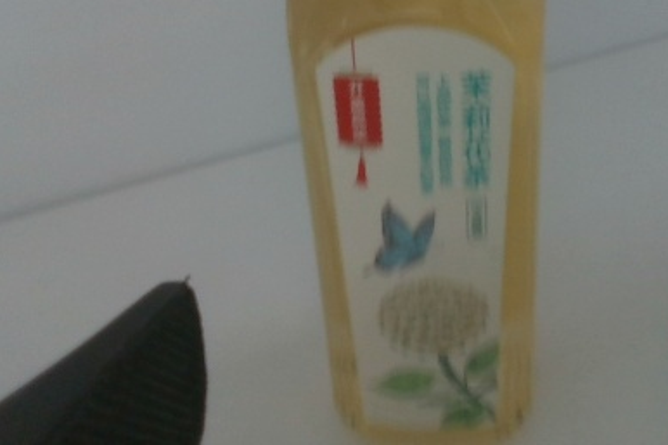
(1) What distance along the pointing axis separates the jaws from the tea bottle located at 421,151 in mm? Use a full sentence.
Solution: The tea bottle located at 421,151 lies ahead of the gripper tips, along the gripper axis, by 64 mm.
